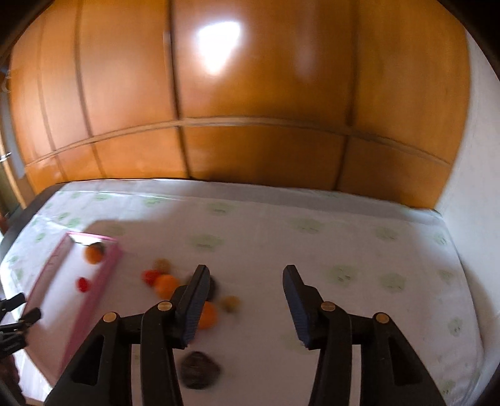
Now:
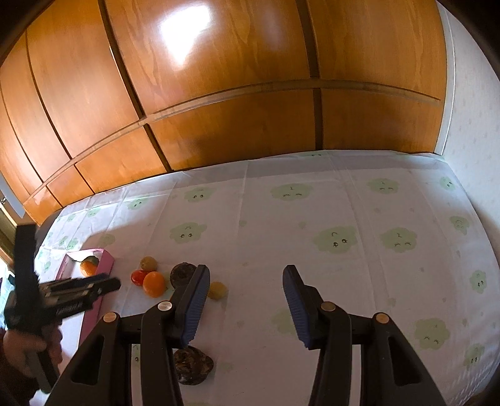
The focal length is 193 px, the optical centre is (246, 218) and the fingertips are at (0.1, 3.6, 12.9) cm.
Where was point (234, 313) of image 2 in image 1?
[244, 327]
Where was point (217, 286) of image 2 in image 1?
[231, 301]
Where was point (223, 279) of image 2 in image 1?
[237, 294]
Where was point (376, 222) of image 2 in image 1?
[375, 265]
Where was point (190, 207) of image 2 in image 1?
[210, 219]
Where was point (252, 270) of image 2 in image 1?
[265, 290]
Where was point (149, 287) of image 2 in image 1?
[160, 289]
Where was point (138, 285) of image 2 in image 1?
[149, 285]
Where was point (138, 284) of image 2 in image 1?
[148, 284]
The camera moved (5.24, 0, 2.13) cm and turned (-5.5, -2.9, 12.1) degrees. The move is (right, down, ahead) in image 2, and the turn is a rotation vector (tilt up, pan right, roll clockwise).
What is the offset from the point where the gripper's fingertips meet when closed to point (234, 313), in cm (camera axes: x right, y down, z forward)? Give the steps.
Same point in image 1: (244, 327)
Lens distortion: too large to triangulate
Depth by eye: about 21.3 cm
Right of the camera: about -1.5 cm
Down from the camera: about 11.5 cm
Offset = (right, down, depth) - fingertips = (-1.5, 11.5, 21.3) - (0.1, 3.6, 12.9) = (-1.6, 7.9, 8.4) cm
Between the fingers? no
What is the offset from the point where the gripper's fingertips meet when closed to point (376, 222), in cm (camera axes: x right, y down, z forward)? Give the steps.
Same point in image 1: (375, 265)
Lens distortion: too large to triangulate
Depth by eye: about 25.0 cm
Right of the camera: about 20.2 cm
Down from the camera: about 0.7 cm
Offset = (right, down, depth) - fingertips = (20.2, 0.7, 25.0) - (0.1, 3.6, 12.9) = (20.1, -2.9, 12.1) cm
Between the fingers? no
